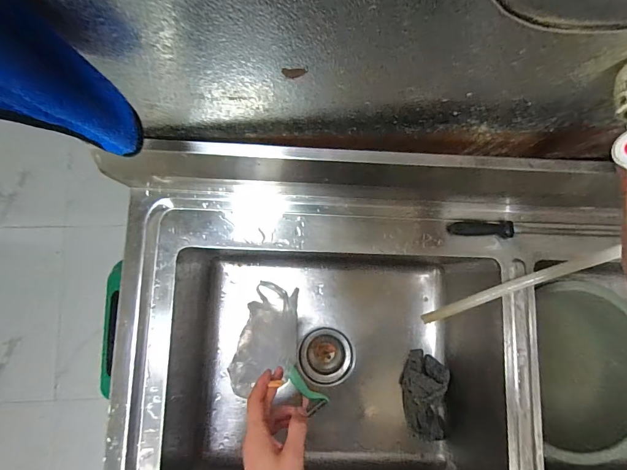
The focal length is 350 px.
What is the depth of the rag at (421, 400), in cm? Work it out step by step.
Edges: (426, 353), (420, 438)
Actual span ~ 17.9 cm
Apparent span = sqrt((426 - 420)**2 + (438 - 353)**2) = 85 px
Distance = focal length * actual span / apparent span = 350 * 17.9 / 85 = 73.7 cm
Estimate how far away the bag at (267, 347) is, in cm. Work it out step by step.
Edges: (279, 285), (243, 398)
Actual span ~ 24.8 cm
Apparent span = sqrt((279 - 243)**2 + (398 - 285)**2) = 119 px
Distance = focal length * actual span / apparent span = 350 * 24.8 / 119 = 72.9 cm
